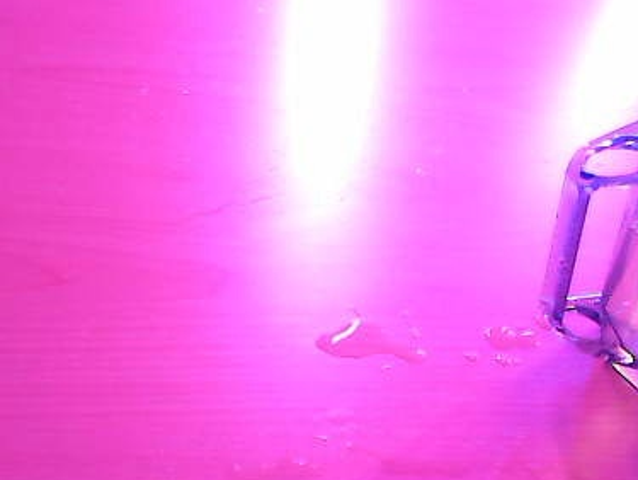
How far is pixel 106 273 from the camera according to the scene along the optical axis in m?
0.335

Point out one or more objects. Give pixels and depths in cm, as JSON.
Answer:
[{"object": "spill", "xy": [371, 339], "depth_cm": 31.0}]

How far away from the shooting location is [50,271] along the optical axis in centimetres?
33.4

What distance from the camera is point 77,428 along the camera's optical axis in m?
0.270

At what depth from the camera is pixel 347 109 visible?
47.1cm

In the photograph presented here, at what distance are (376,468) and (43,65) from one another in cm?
35.0

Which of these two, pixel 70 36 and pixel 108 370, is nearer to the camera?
pixel 108 370

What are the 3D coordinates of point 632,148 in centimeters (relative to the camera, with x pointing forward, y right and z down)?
(25.7, 10.7, -3.1)

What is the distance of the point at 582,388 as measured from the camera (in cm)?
29.6

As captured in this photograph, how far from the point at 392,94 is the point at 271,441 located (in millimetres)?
285

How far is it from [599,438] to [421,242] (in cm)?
12.6

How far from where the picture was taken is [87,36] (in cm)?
53.0

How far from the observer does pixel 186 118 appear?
0.449 m

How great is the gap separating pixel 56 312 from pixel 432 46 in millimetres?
356

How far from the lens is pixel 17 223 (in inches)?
14.16

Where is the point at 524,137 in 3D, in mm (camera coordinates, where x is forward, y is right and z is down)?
(458, 125, -62)

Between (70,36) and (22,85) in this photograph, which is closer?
(22,85)

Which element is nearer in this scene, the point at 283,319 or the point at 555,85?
the point at 283,319
